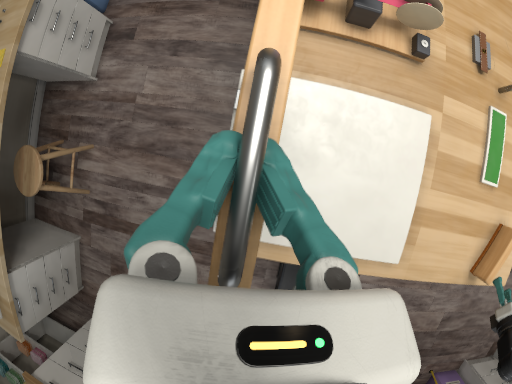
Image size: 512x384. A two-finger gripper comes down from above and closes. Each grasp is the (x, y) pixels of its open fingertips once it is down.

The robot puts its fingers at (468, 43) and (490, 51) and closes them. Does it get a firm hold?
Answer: Yes

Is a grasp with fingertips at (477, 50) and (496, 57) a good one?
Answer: No

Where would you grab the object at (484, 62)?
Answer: [[468, 46], [491, 56]]

